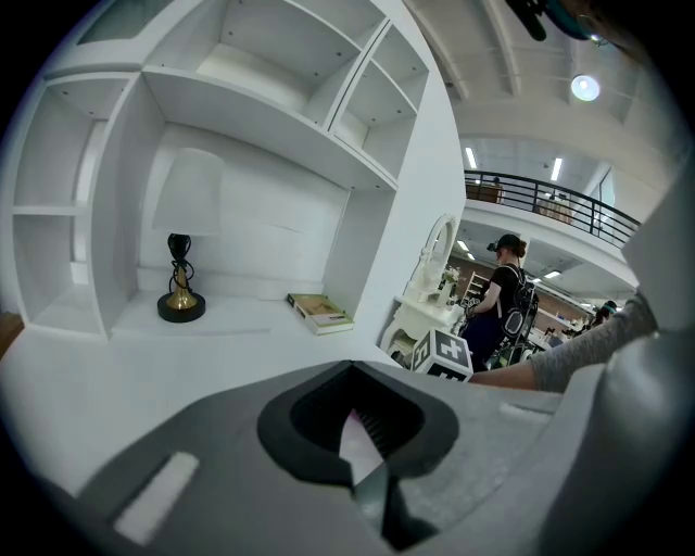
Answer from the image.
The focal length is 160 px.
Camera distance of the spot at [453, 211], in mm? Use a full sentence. The camera sees the spot at [453, 211] at a depth of 1502 mm.
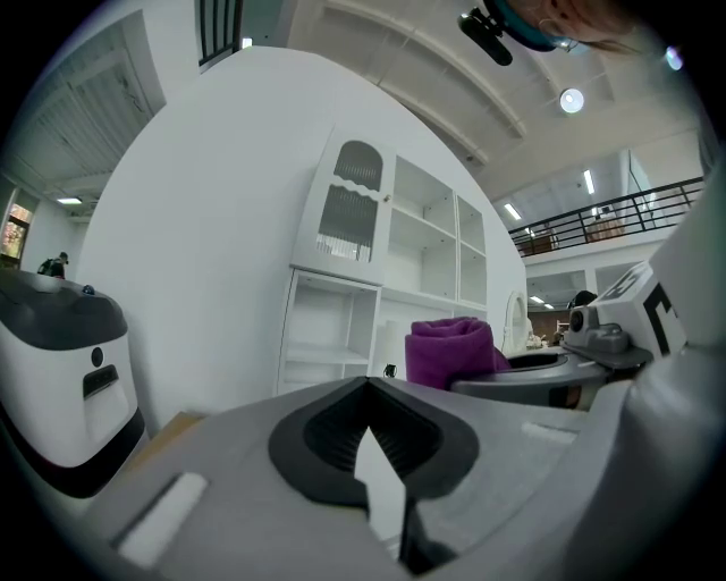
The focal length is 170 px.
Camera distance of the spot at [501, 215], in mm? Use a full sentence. The camera sees the spot at [501, 215] at a depth of 4433 mm.
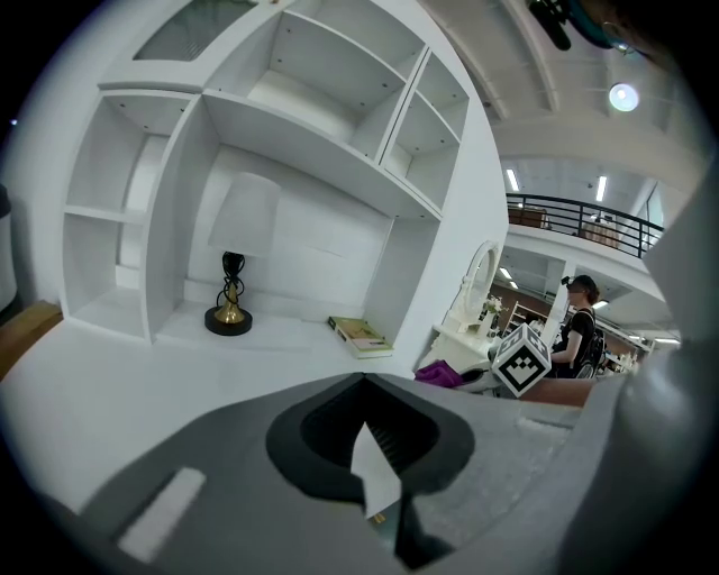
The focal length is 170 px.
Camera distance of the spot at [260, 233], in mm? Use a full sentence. The camera sees the spot at [260, 233] at a depth of 329 mm.
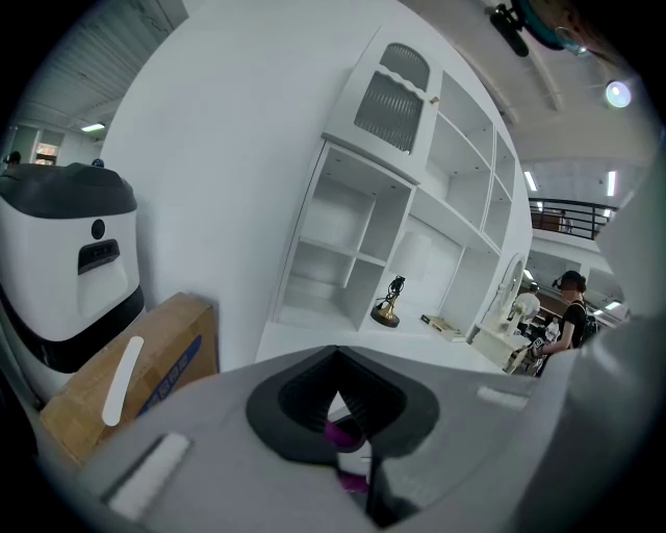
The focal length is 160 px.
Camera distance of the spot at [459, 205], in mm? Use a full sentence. The camera sees the spot at [459, 205] at a depth of 620 mm.
